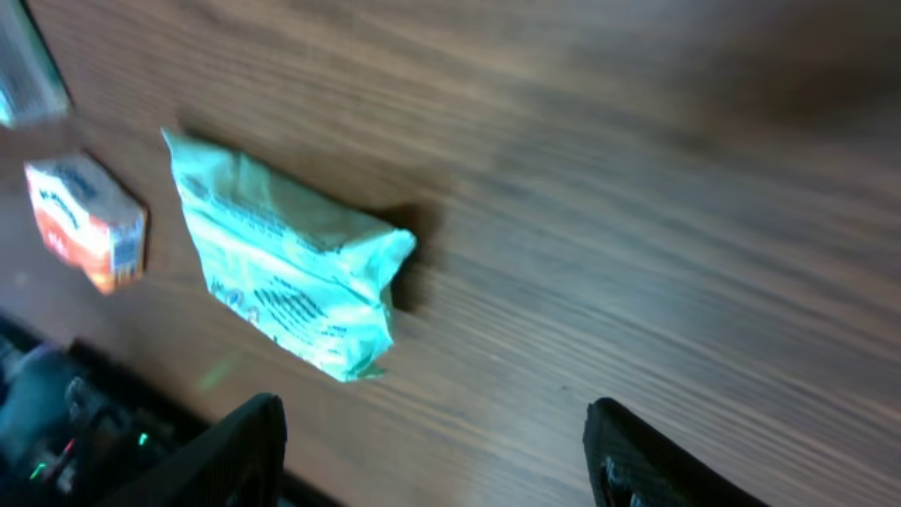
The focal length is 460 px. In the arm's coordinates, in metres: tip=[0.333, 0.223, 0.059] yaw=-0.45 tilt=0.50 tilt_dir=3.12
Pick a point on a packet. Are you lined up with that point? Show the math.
Packet: pixel (301, 258)
Where the gripper would land: (543, 248)
Offset right in the image ~ -0.076 m
Offset up in the image ~ -0.010 m
Image right, in the arm's axes = (cos(yaw), sin(yaw)) = (cos(-0.45), sin(-0.45)) = (0.900, -0.435)
Image up, in the arm's axes = (-sin(yaw), cos(yaw)) = (0.435, 0.900)
Move = offset right * image right + offset up * image up = -0.076 * (0.900, -0.435) + (-0.010) * (0.435, 0.900) = (-0.073, 0.024) m
New position = tip + move = (0.333, 0.223) + (-0.073, 0.024) = (0.260, 0.247) m
Length of the move = sqrt((-0.073)**2 + 0.024**2) = 0.077 m
Lined up (within 0.02 m)? 0.077 >= 0.02, so no
